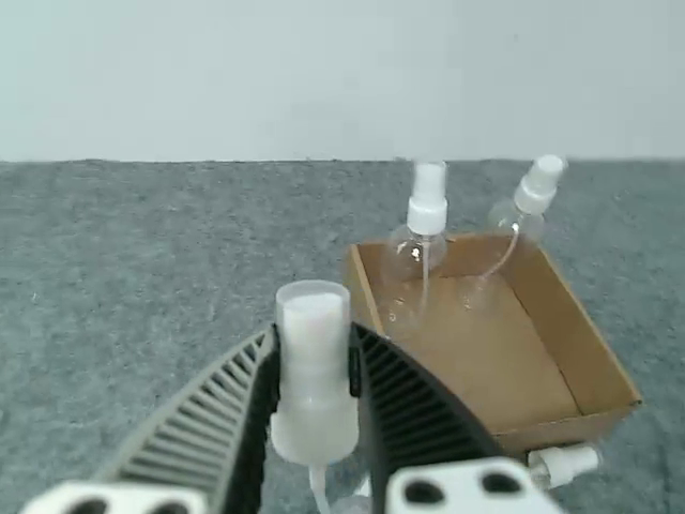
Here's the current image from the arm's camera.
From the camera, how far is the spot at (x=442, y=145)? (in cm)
61.3

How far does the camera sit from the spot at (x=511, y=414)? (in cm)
39.2

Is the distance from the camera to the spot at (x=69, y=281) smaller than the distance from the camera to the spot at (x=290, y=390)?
No.

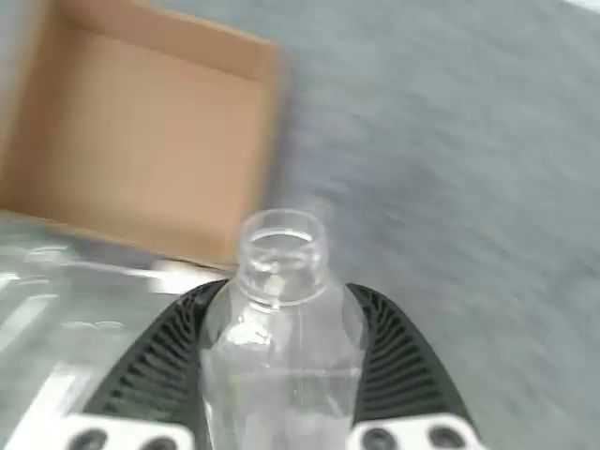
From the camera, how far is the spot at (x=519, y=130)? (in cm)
40.5

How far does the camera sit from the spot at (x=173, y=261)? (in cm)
31.9

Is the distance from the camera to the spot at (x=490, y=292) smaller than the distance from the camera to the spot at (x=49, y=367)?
No.

